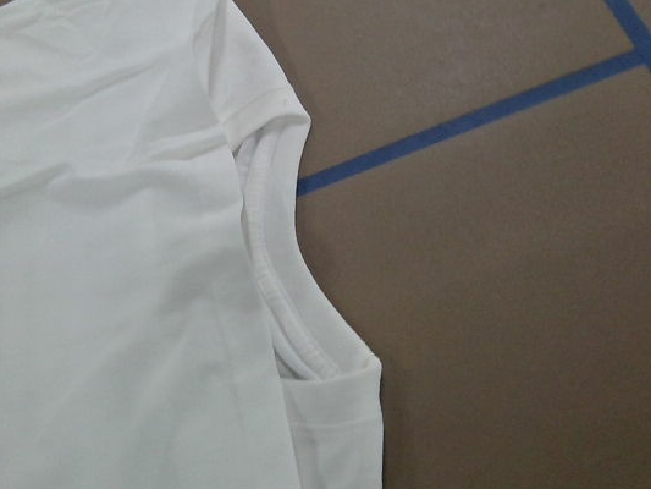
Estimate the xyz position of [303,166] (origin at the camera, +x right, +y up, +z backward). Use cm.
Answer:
(-1.2, 4.3, -31.3)

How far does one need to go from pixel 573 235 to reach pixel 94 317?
25.1 centimetres

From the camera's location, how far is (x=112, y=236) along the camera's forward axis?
326mm

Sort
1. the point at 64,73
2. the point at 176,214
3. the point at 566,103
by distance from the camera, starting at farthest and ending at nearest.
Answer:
the point at 64,73 > the point at 176,214 > the point at 566,103

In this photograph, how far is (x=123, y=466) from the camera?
0.920ft

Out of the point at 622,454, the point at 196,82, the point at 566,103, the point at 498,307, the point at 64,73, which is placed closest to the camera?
the point at 622,454

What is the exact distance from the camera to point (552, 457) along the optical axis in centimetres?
24.2

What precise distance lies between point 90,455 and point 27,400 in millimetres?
53

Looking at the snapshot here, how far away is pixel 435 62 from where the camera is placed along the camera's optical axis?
1.031 ft

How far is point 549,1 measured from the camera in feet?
1.01

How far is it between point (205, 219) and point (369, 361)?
11.5 centimetres

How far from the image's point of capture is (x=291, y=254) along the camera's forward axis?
29.6 centimetres

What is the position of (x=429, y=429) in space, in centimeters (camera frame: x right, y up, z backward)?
(4.6, -8.3, -25.7)

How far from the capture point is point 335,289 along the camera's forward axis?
288 mm

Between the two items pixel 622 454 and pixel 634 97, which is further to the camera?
pixel 634 97

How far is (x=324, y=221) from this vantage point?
30.0cm

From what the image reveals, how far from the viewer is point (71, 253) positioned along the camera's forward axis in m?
0.33

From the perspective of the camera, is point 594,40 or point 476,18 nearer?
point 594,40

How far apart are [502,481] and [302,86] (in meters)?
0.23

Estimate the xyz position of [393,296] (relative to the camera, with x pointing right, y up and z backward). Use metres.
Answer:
(0.034, -0.025, -0.279)

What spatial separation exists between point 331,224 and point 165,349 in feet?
0.35

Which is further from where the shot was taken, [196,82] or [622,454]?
[196,82]

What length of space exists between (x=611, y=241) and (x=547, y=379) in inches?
2.76
